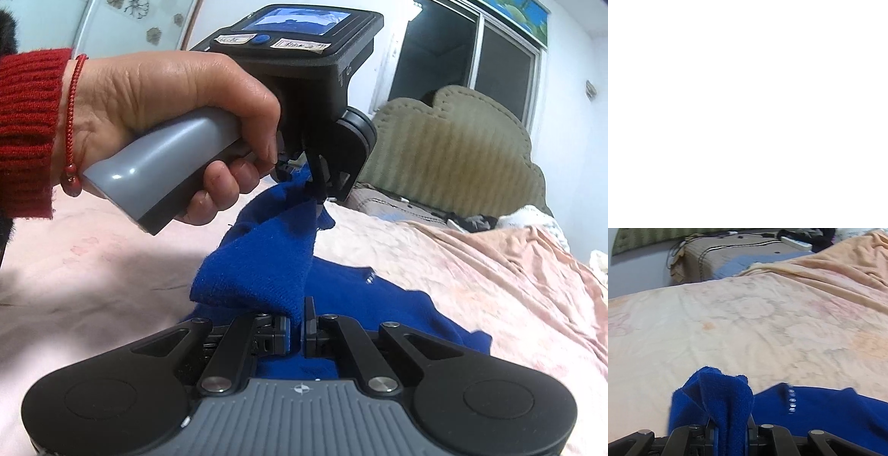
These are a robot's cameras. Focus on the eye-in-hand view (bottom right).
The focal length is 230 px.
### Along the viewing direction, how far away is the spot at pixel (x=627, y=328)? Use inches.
About 16.0 inches.

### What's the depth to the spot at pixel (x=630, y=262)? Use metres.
About 1.118 metres.

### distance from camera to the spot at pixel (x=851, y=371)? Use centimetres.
About 32.2 centimetres.

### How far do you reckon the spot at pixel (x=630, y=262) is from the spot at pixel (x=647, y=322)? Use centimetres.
About 93.1 centimetres.

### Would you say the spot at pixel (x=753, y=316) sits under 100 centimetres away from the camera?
Yes.

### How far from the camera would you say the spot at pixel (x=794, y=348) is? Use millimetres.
About 363 millimetres.

